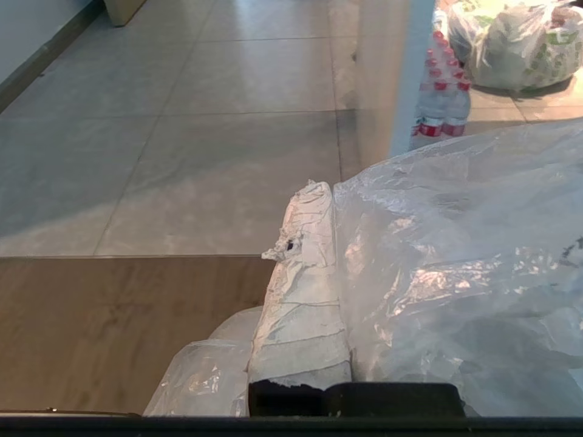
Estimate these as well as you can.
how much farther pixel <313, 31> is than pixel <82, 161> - 61 cm
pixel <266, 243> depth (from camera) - 95 cm
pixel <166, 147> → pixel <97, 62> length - 77 cm
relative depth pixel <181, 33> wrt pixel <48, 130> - 53 cm
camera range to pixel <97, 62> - 170 cm
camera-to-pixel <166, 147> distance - 125 cm
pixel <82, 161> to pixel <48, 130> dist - 26 cm
